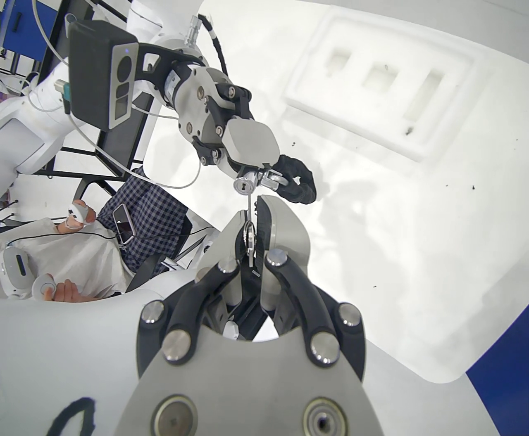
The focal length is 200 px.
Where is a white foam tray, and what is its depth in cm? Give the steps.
Pixel: (356, 112)
Endpoints: (362, 136), (412, 23)
Apparent span = √((412 - 362)² + (136 - 23)²) = 124 px
True span ≈ 22.4 cm
Depth = focal length · true span / apparent span = 200 · 22.4 / 124 = 36.1 cm
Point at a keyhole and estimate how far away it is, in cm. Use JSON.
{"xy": [244, 186], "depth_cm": 16.6}
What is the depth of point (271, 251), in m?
0.088
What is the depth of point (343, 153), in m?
0.418
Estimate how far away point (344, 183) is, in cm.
42.0
